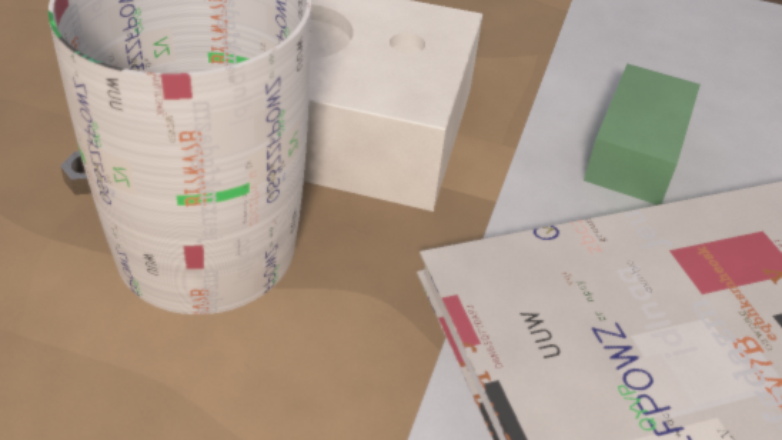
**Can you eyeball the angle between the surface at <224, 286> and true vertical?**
approx. 5°

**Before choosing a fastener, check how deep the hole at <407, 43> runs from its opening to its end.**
approx. 6 millimetres

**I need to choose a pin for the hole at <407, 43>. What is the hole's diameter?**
approx. 15 millimetres

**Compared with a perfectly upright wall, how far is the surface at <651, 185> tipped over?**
approx. 0°

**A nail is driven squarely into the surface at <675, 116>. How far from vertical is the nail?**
approx. 0°

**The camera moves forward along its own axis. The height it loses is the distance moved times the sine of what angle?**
approx. 46°

